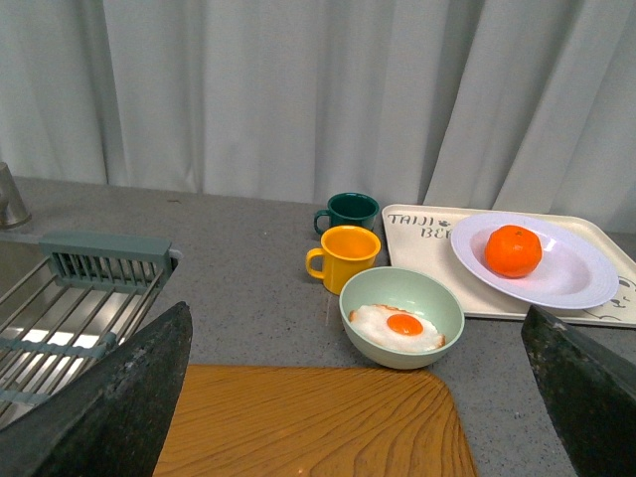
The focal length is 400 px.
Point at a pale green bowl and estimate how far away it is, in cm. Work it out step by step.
Pixel: (401, 316)
Endpoints: (358, 274), (441, 357)
Size in pixels = sqrt((441 - 358)^2 + (357 - 274)^2) = 117 px
Physical size: about 13.6 cm
Depth = focal length * physical size / size in pixels = 400 * 13.6 / 117 = 46.5 cm
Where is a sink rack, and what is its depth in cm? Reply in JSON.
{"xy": [71, 308], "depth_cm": 54.0}
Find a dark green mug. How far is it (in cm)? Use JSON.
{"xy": [353, 213], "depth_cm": 61.8}
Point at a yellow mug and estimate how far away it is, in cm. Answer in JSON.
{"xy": [346, 257], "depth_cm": 48.9}
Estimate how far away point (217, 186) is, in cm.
73.3
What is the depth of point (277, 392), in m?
0.39
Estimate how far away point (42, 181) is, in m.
0.76
